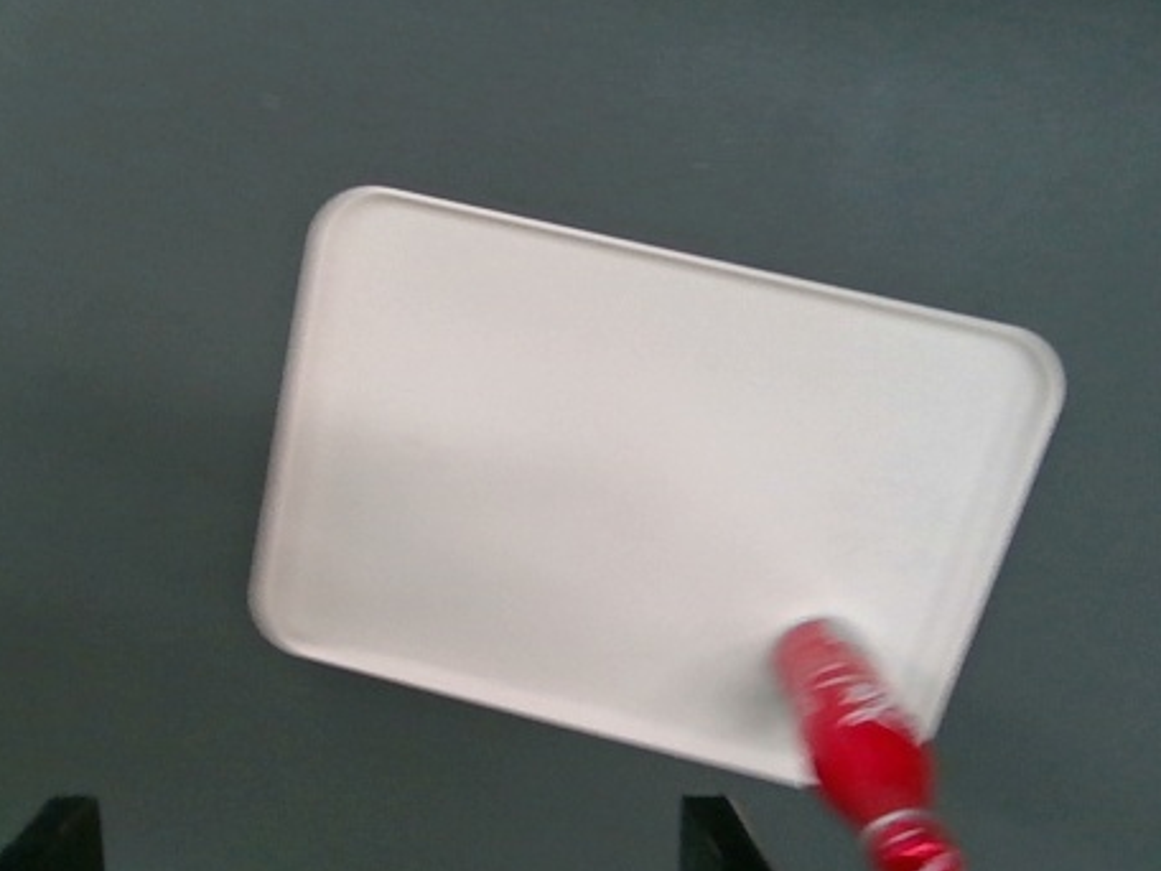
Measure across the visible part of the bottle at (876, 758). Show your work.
Real span ≈ 4.6 cm
Endpoints: (820, 787), (920, 737)
Apparent span = √((920 − 820)² + (787 − 737)²) = 112 px
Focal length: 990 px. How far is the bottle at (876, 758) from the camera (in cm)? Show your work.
Distance from the camera = focal length × real span / apparent span = 990 × 4.6 / 112 = 40.7 cm
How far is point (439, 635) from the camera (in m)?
0.552
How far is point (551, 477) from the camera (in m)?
0.520
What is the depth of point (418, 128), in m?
0.485
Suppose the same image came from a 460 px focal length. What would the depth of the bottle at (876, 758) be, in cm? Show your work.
Distance from the camera = focal length × real span / apparent span = 460 × 4.6 / 112 = 18.9 cm
